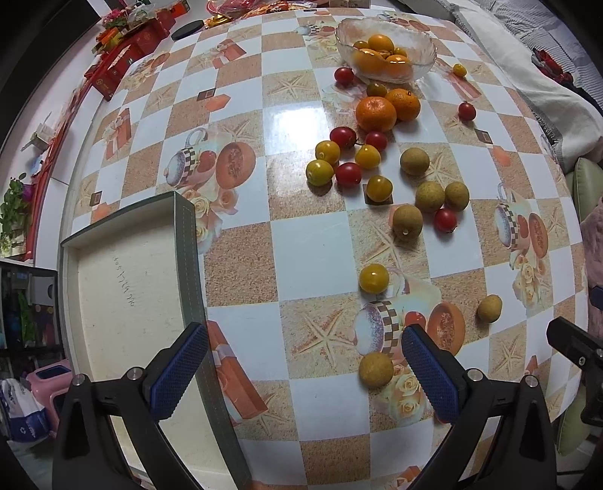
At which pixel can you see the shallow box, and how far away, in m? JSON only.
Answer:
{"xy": [185, 245], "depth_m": 0.171}

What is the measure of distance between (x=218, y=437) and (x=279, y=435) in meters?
0.056

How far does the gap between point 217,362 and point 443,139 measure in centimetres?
31.0

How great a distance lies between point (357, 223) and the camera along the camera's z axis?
185 millimetres

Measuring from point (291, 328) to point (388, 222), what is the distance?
117 mm

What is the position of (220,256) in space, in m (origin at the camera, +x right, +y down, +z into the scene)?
(-0.072, -0.001, 0.191)

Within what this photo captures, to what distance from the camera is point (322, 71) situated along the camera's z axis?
216 millimetres

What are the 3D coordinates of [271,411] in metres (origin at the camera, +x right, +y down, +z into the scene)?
(-0.028, 0.133, 0.167)

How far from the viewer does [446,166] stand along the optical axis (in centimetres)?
18.6

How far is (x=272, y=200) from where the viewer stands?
194mm

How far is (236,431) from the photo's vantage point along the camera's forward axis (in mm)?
166

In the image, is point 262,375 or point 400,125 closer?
point 262,375

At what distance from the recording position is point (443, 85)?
20.2cm

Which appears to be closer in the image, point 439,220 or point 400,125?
point 439,220

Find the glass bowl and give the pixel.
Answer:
[384,49]

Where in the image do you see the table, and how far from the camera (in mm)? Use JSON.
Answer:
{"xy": [302, 245], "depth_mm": 186}

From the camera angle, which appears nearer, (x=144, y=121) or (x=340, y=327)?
(x=340, y=327)

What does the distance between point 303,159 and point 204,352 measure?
0.174m

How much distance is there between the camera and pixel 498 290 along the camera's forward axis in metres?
0.164

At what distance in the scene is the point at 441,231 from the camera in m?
0.178
